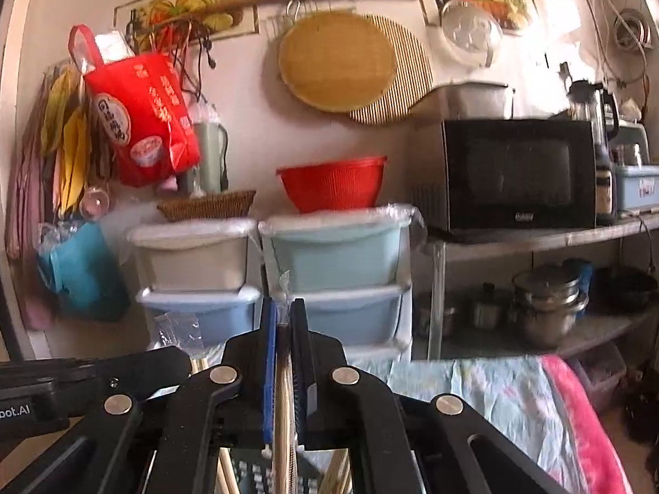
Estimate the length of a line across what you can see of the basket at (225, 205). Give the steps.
Physical span: about 24.5 cm
Edge pixels: (160, 210), (252, 202)
Apparent span = sqrt((252 - 160)^2 + (210 - 202)^2) = 92 px
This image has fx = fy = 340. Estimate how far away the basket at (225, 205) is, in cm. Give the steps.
Distance = focal length * physical span / apparent span = 340 * 24.5 / 92 = 90.5 cm
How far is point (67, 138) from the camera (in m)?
1.019
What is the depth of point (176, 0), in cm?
102.1
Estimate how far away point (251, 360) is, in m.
0.087
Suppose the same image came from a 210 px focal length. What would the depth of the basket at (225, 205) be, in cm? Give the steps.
Distance = focal length * physical span / apparent span = 210 * 24.5 / 92 = 55.9 cm
